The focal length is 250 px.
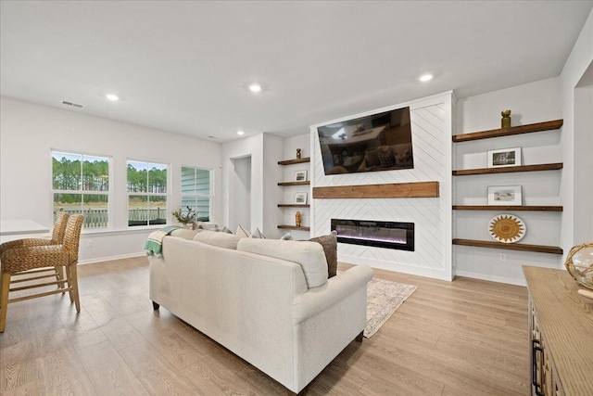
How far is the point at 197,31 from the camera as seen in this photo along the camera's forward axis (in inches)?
91.4

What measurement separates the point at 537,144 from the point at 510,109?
0.58m

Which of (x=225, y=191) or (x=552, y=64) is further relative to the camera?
(x=225, y=191)

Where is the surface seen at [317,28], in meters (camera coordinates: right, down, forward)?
(0.19, -1.52, 2.27)

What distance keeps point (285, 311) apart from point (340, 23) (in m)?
2.34

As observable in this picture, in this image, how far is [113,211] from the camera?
15.9ft

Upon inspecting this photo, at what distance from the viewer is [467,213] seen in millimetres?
3777

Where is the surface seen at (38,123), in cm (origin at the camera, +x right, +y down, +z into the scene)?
(-414, -119, 406)

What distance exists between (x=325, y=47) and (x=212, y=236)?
6.99 feet

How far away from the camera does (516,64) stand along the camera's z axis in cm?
288

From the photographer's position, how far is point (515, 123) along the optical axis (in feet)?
11.3

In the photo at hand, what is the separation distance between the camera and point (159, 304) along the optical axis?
2.54 metres

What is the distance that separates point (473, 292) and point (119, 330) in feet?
12.6

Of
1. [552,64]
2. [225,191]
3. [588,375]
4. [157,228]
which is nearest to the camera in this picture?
[588,375]

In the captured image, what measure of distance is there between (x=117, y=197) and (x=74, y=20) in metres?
3.47

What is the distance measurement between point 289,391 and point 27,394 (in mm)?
1526

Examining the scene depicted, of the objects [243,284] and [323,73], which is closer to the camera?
[243,284]

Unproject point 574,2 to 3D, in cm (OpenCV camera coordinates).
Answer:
(216, -152, 196)

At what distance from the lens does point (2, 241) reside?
3834 millimetres

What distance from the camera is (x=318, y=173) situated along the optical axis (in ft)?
16.8

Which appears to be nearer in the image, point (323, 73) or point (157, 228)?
point (323, 73)

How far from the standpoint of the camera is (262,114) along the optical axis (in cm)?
454

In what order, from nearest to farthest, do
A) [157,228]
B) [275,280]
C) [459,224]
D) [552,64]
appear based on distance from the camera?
[275,280], [552,64], [459,224], [157,228]
